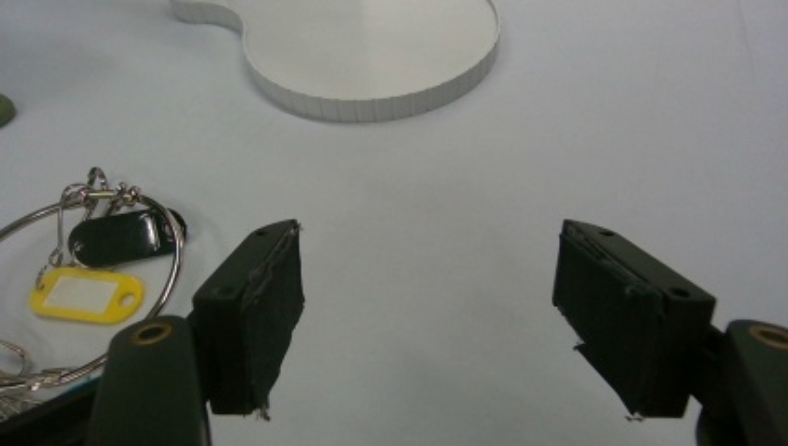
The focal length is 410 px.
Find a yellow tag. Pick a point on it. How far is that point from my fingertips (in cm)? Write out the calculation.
Where the fingertips would meet: at (425, 246), depth ≈ 11.2 cm
Yellow tag: at (82, 294), depth ≈ 17.2 cm
Forward = object depth - fingertip depth = 17.2 - 11.2 = 6.0 cm
Right of the fingertips ≈ -14.2 cm
Down from the fingertips ≈ 2.4 cm
Straight-line distance = √(forward² + right² + down²) = √(6.0² + (-14.2)² + 2.4²) = 15.6 cm
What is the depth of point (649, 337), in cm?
6.9
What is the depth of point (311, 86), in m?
0.232
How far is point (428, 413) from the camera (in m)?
0.144
